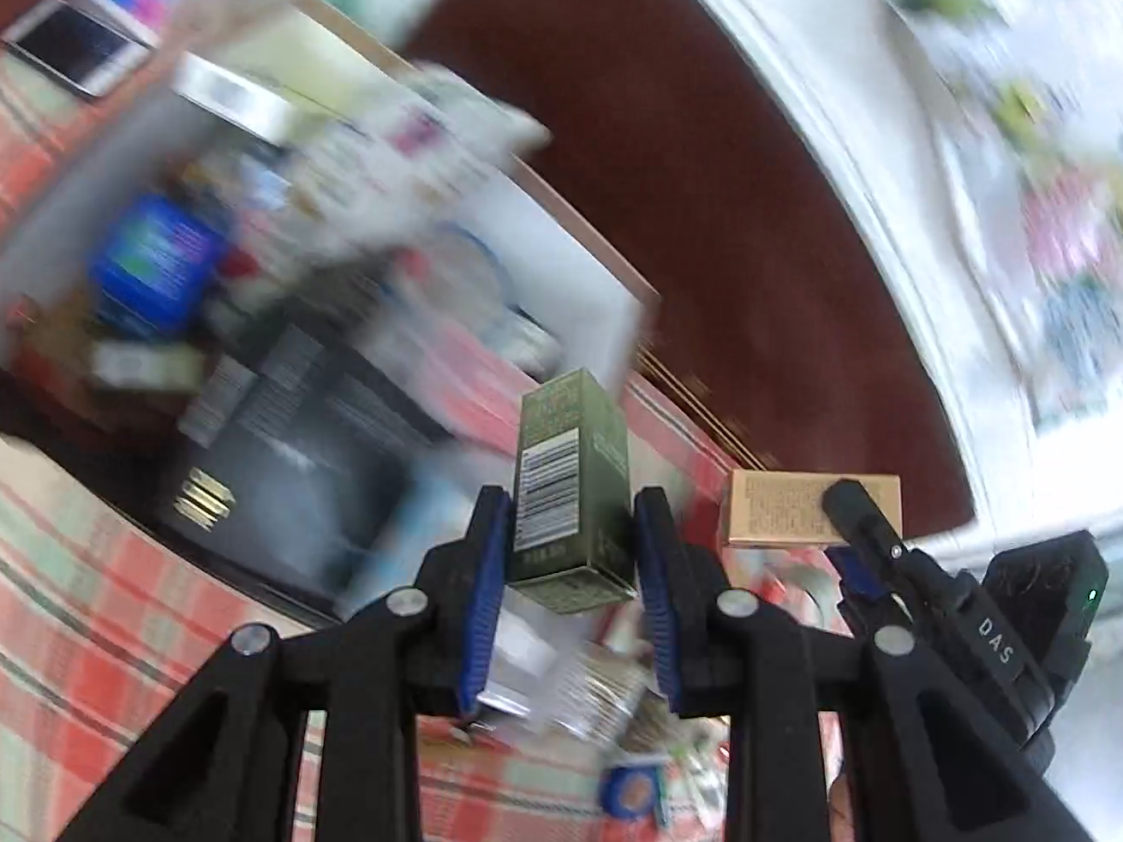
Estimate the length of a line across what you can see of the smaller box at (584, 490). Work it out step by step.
Physical span ≈ 2.7 cm
Opposite edges: (514, 494), (628, 488)
Apparent span = sqrt((628 - 514)^2 + (494 - 488)^2) = 114 px
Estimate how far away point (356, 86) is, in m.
0.266
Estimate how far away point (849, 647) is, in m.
0.065
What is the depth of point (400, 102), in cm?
21.6
